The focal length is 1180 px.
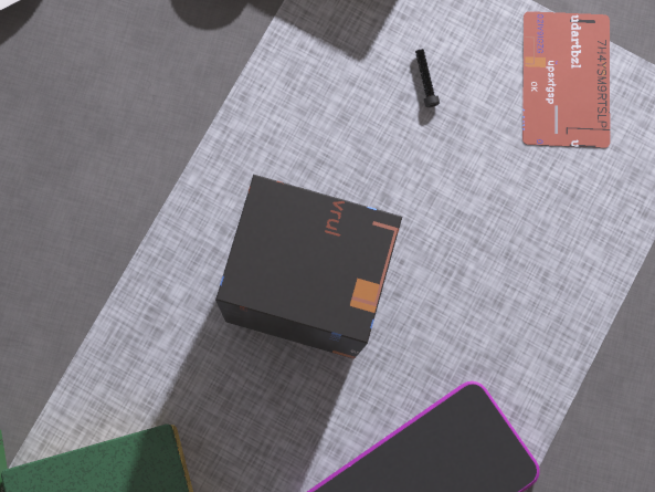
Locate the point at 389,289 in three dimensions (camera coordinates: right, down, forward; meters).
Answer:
(0.037, 0.026, 0.710)

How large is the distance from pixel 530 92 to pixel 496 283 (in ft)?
0.40

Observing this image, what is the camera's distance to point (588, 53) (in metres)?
0.74

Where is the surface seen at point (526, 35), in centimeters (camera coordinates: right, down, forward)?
(12.5, -13.1, 73.9)

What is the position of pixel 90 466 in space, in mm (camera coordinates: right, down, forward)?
(-132, 122, 653)

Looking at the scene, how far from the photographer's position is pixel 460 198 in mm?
721

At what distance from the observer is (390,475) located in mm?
684

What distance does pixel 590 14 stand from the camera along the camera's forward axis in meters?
0.74

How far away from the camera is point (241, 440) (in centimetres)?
69.2

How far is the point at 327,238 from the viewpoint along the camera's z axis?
60.1 centimetres

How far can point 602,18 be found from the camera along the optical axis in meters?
0.74

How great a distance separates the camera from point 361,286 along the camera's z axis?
0.60 meters

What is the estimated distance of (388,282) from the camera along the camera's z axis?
711 millimetres
